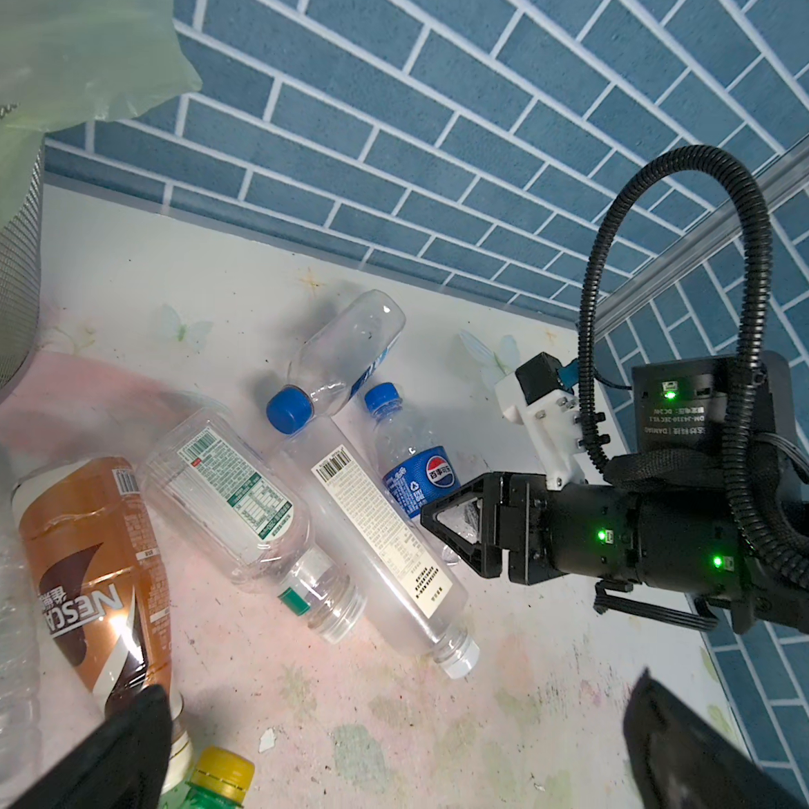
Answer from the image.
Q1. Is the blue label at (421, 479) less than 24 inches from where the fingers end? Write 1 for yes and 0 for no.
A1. 1

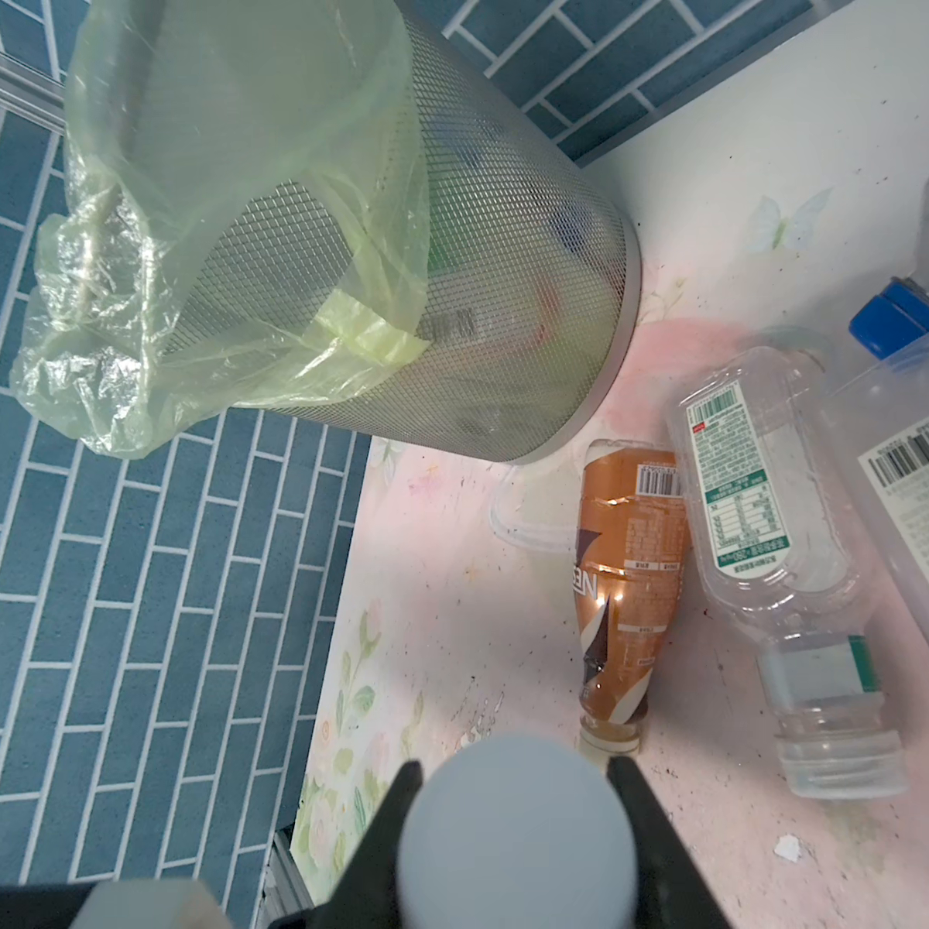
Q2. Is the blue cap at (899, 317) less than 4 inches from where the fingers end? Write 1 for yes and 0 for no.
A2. 0

